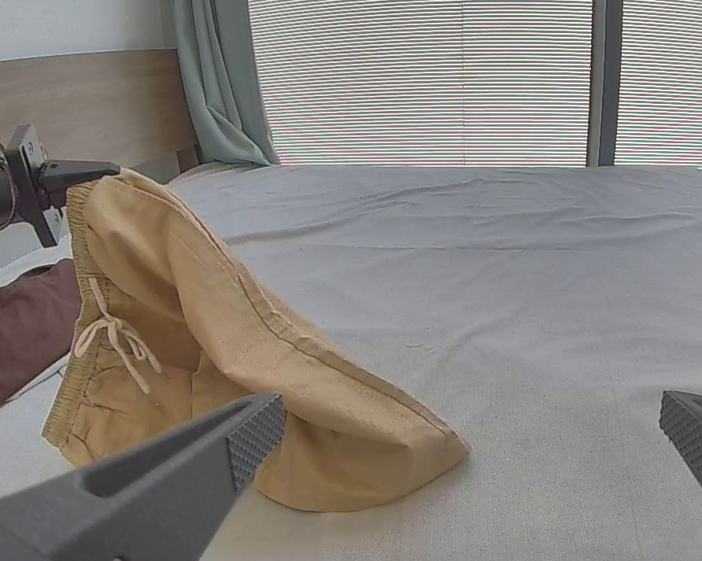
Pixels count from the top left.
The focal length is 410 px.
Prompt: So how far is the surface at (599, 190) from the surface at (274, 50)? Give it in feet. A rough figure will do. Number only.
Response: 4

Prompt: How far is the surface at (274, 50) from where the picture was taken? Give it in feet. A rough figure will do. Number only.
Response: 5

Prompt: For my depth test, please say which of the surface at (599, 190) and the surface at (490, 46) is the farther object.
Response: surface at (490, 46)

Prompt: what is distance between the surface at (490, 46) and the surface at (408, 182)
Give it in feet. A rough figure will do. Number only.
Response: 2

Prompt: The surface at (471, 105) to the surface at (219, 94), how far? Give it in feet. A rough figure will do. Number only.
Response: 3

Prompt: Of the two, the surface at (487, 164) and the surface at (408, 182), which is closest to the camera?
Response: surface at (408, 182)

